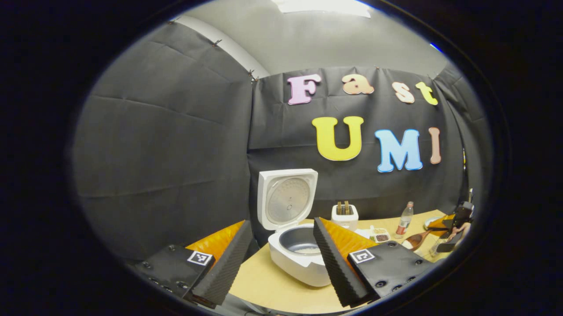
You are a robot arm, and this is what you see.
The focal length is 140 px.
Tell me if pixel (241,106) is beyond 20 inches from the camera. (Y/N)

Y

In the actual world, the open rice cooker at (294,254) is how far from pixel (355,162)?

28.6 inches

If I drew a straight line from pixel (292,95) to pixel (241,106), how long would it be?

17.4 inches

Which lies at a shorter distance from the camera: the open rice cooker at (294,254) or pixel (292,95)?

the open rice cooker at (294,254)

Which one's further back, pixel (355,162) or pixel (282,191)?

pixel (355,162)

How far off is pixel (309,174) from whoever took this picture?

21.3 inches

